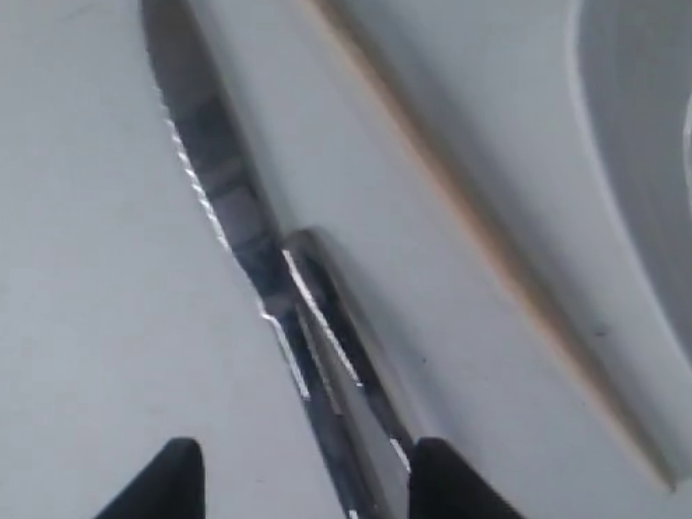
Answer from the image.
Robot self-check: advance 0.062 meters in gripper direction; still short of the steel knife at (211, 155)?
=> yes
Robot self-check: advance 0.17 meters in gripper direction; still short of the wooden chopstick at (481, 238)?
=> no
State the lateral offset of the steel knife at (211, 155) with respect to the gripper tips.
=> left by 0.027 meters
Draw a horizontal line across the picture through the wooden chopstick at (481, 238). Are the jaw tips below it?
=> yes
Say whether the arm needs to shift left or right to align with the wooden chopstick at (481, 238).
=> right
